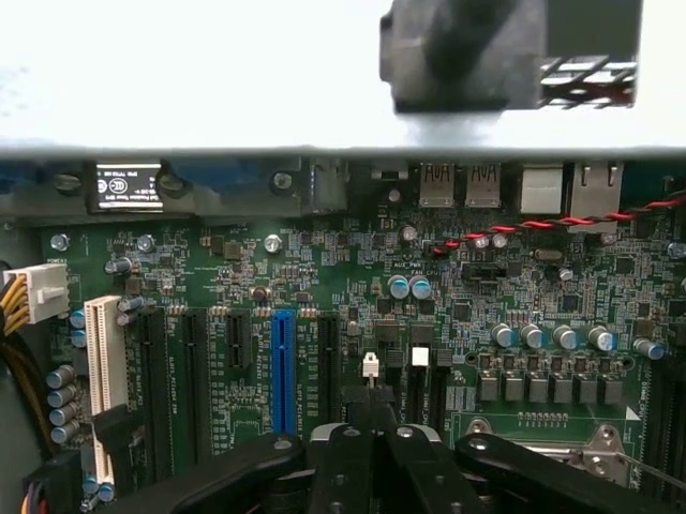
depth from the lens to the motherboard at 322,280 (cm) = 19
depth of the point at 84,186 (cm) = 8
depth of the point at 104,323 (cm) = 18
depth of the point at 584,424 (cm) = 19
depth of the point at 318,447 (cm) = 10
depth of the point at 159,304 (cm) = 20
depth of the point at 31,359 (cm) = 19
